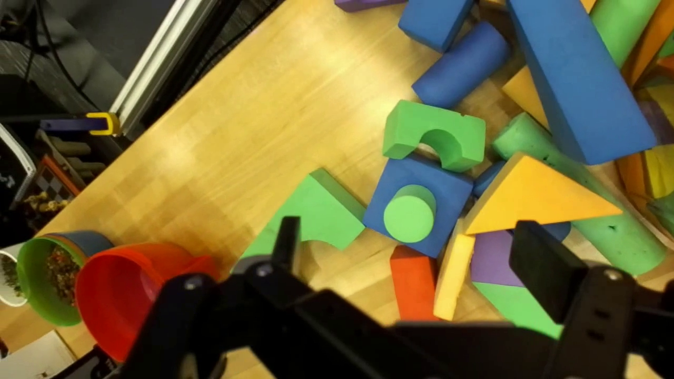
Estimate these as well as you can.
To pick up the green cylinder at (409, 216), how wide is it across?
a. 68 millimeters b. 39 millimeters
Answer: b. 39 millimeters
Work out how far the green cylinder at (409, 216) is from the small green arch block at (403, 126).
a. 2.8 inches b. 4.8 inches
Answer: a. 2.8 inches
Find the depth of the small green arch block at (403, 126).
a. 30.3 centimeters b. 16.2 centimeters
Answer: a. 30.3 centimeters
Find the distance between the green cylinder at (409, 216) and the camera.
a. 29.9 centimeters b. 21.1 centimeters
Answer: a. 29.9 centimeters
